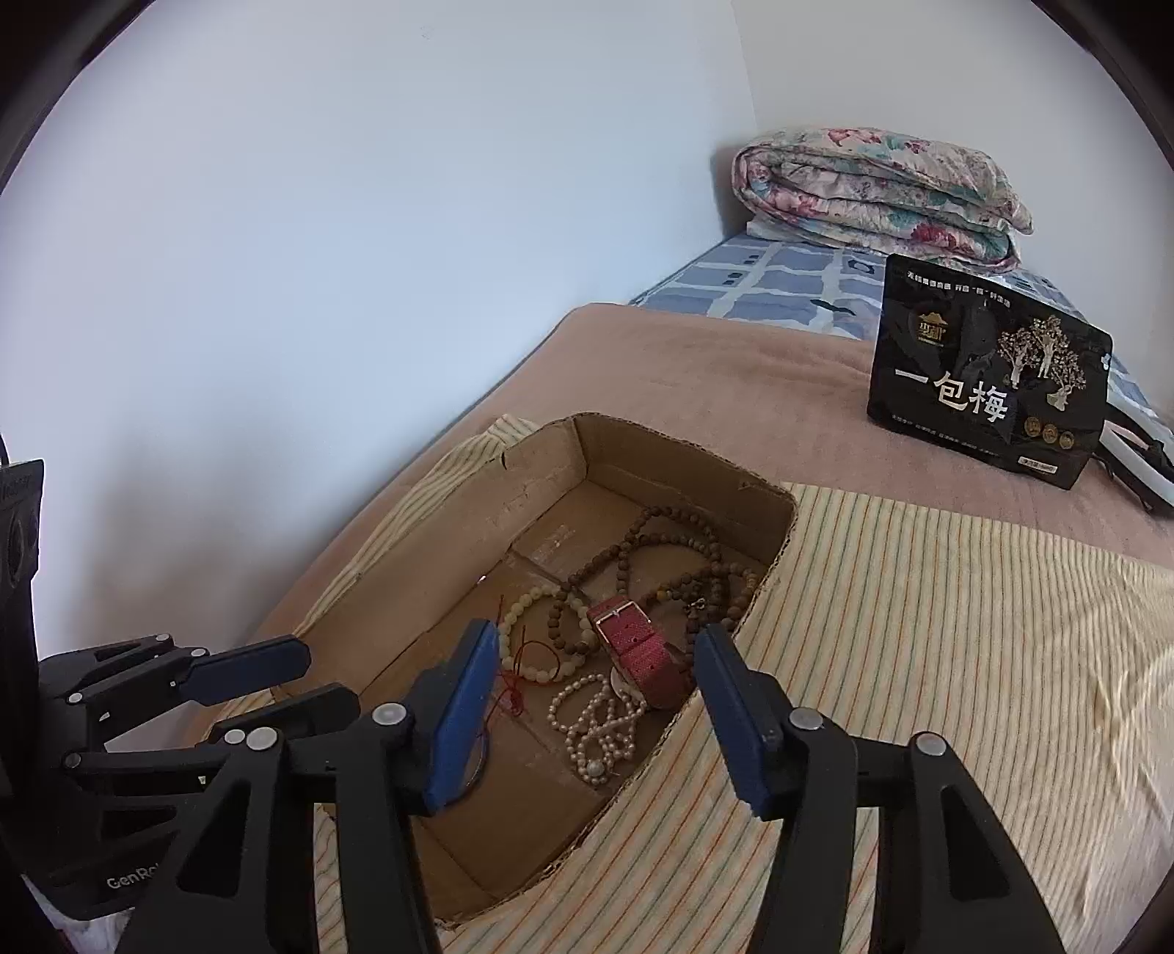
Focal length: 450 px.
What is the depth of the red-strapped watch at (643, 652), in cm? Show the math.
True size ≈ 2.3 cm
Edge pixels: (616, 667), (665, 640)
Apparent size = √((665 - 616)² + (667 - 640)²) = 56 px
Distance = focal length · true size / apparent size = 450 · 2.3 / 56 = 18.5 cm
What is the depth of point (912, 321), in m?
0.272
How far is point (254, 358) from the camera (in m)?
0.269
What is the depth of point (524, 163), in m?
0.418
